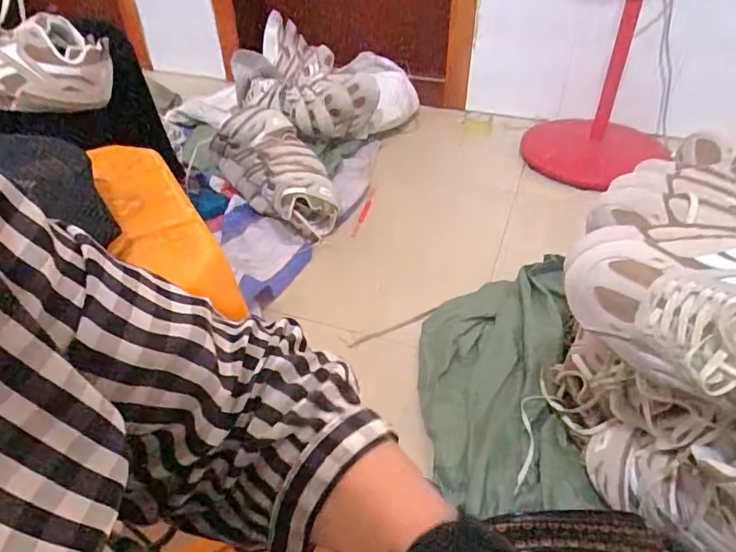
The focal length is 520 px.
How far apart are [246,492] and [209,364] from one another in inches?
3.20

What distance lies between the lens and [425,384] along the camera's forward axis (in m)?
0.914

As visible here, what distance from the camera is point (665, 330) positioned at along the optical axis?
20.52 inches

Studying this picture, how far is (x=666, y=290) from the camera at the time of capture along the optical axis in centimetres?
52.5

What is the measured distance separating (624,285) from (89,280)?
50.5 centimetres

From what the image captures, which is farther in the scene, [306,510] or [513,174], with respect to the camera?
[513,174]

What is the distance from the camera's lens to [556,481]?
2.491 ft

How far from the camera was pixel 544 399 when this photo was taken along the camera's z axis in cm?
87.2

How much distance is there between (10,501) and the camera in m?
0.176

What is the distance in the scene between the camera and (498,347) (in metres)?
0.970

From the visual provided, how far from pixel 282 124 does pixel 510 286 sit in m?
0.877

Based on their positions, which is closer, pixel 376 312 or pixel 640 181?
pixel 640 181

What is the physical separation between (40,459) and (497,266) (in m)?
1.350

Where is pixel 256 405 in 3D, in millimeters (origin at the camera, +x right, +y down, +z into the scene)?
(-59, 68, 276)

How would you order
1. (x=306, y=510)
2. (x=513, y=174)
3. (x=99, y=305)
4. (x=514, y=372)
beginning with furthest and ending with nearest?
(x=513, y=174) → (x=514, y=372) → (x=306, y=510) → (x=99, y=305)

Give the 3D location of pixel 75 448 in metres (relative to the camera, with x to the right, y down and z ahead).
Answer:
(-0.108, 0.064, 0.193)

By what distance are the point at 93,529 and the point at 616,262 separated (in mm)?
529

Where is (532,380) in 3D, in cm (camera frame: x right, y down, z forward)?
(28.1, 17.8, 89.2)

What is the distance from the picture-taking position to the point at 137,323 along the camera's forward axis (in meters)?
0.233

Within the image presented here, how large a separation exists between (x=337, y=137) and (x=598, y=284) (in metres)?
1.431

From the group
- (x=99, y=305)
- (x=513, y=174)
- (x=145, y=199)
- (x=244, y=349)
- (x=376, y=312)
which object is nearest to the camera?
(x=99, y=305)

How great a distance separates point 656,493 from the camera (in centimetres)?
65.3

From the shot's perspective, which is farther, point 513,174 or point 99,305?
point 513,174
